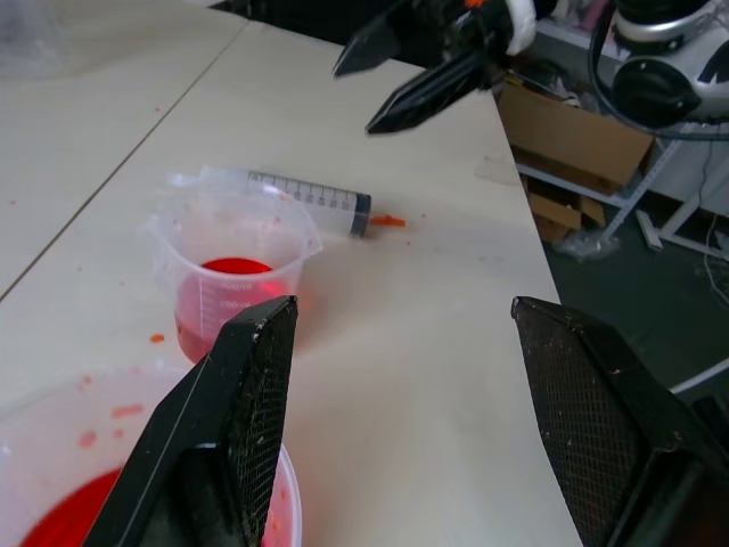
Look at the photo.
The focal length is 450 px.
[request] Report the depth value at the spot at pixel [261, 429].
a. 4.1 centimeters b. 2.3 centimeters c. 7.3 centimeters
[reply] c
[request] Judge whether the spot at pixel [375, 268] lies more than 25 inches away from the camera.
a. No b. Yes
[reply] a
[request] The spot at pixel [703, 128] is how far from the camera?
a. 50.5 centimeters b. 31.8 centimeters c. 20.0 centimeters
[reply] b
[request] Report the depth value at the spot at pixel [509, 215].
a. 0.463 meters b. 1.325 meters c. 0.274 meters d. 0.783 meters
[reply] a
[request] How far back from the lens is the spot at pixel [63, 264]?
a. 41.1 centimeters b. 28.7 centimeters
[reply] b
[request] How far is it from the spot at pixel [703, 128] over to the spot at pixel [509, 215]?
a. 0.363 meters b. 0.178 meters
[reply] b
